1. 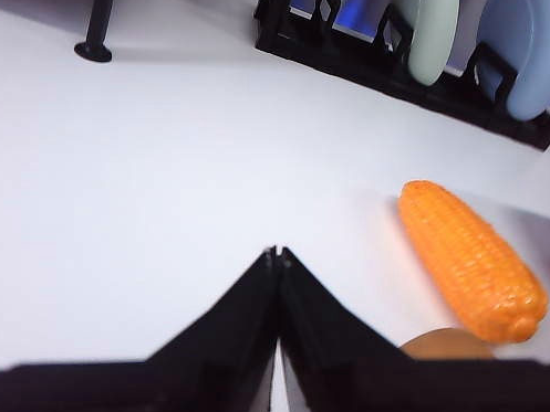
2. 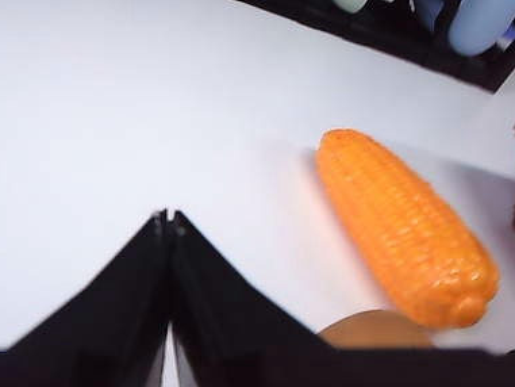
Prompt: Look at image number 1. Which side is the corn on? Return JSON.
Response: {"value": "right"}

